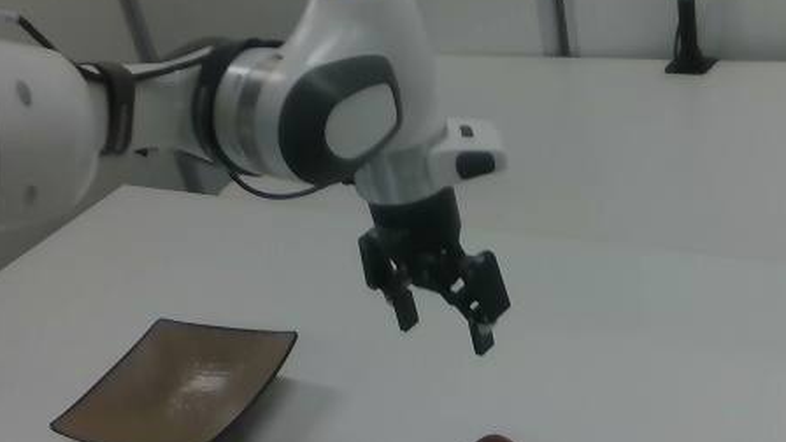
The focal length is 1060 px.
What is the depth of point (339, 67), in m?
0.762
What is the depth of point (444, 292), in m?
0.927
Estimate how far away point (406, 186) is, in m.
0.858
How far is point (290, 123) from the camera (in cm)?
74.3
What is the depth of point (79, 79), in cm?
61.8
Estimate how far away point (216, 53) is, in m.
0.807
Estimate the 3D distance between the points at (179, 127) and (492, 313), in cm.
29.9
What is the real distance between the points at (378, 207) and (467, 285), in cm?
10.9
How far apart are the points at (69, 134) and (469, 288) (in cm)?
41.7
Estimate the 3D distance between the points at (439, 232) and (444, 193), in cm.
3.3
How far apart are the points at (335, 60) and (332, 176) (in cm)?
8.3
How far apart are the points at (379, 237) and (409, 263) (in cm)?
4.5
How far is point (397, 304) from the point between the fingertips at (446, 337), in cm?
5.6
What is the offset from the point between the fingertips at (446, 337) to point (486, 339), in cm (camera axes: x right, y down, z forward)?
3.7, -0.1, -4.7
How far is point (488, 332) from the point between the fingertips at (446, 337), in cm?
6.1
